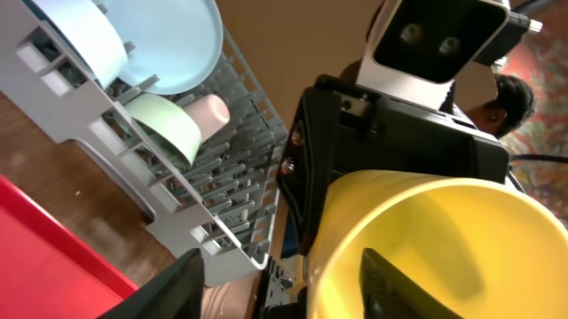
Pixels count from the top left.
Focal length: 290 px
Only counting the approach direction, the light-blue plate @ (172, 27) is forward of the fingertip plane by forty-one centimetres.
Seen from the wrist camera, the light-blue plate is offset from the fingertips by seventeen centimetres left.
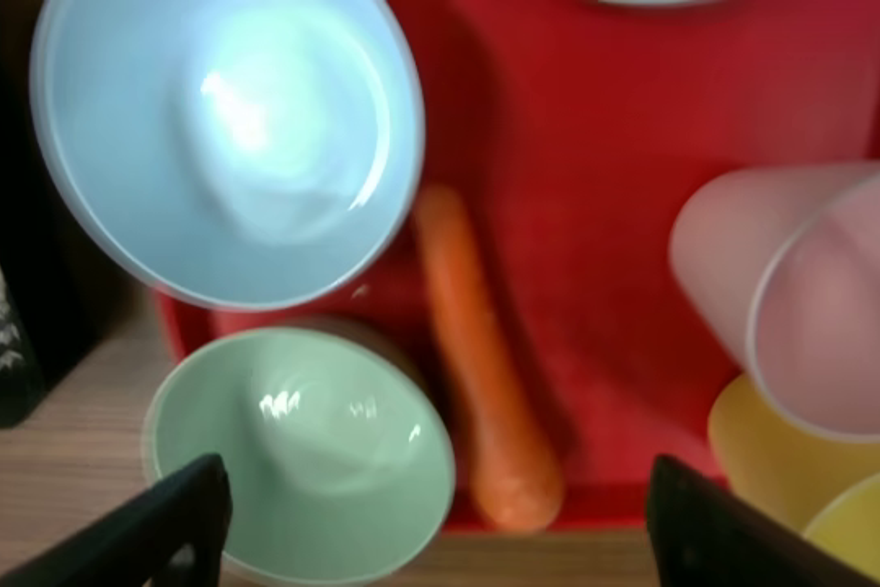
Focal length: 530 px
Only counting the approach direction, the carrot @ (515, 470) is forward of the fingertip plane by nine centimetres.
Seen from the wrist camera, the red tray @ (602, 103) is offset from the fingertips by six centimetres right.
